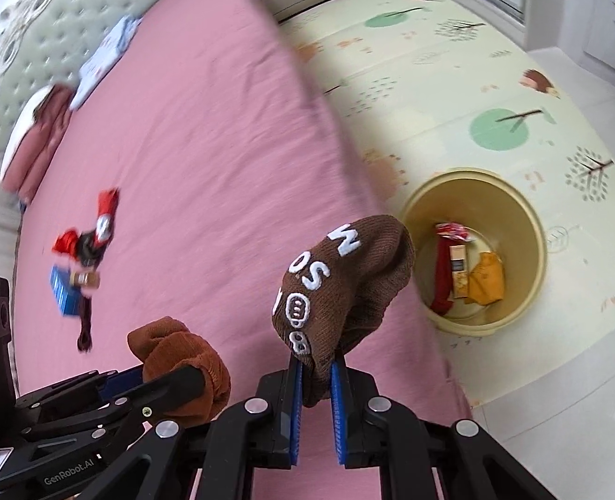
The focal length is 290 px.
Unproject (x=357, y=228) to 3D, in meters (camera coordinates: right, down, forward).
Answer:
(0.019, -0.008, 0.107)

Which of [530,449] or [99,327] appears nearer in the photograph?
[99,327]

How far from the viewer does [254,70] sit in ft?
1.183

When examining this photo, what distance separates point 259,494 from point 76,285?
500 mm

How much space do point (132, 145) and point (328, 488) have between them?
0.603 m

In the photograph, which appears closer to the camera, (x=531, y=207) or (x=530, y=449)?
(x=531, y=207)

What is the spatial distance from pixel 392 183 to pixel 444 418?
0.661 meters

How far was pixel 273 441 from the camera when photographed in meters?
0.062

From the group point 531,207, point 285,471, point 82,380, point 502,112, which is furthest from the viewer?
point 502,112

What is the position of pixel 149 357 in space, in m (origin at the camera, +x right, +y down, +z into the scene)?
(-0.091, 0.059, 0.138)

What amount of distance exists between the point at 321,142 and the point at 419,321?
0.670ft

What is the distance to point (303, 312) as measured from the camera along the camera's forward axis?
9.8cm

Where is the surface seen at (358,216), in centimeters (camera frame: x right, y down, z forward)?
(4.5, -3.0, 25.5)

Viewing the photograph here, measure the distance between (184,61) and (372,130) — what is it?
568 mm

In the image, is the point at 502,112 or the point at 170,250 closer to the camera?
the point at 170,250

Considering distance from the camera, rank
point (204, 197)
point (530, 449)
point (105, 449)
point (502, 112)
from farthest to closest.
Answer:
1. point (502, 112)
2. point (530, 449)
3. point (204, 197)
4. point (105, 449)

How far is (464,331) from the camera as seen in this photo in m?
0.377

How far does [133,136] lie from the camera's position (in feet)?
1.524

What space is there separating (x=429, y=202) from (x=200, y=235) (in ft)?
1.339

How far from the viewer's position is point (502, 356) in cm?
54.0

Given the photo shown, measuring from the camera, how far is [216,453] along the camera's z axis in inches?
2.10

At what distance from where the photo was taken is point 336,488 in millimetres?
177

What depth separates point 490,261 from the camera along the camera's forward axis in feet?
1.843
